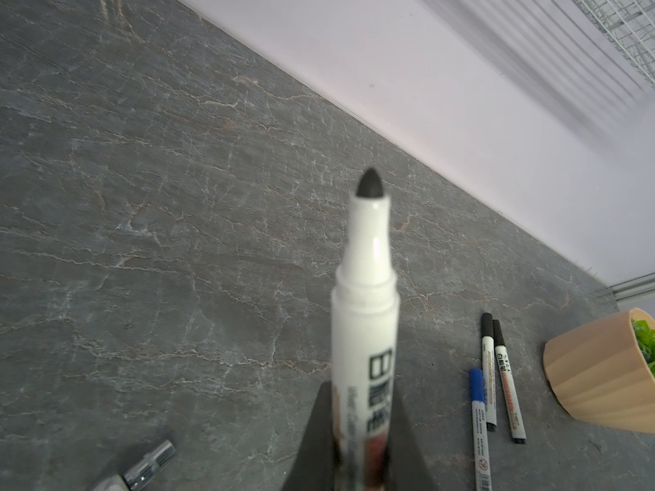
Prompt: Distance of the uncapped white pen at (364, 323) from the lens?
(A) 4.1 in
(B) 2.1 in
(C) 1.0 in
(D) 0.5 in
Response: B

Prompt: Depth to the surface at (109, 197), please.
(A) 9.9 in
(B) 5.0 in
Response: A

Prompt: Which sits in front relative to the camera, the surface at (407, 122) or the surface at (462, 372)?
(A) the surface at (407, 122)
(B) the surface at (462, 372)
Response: B

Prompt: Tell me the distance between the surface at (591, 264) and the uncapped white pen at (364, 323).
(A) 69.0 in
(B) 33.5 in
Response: B

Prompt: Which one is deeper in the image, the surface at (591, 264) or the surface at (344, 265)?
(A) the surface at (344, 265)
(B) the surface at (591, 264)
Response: B

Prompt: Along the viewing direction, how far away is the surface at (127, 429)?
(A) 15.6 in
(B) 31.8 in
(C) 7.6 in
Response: C

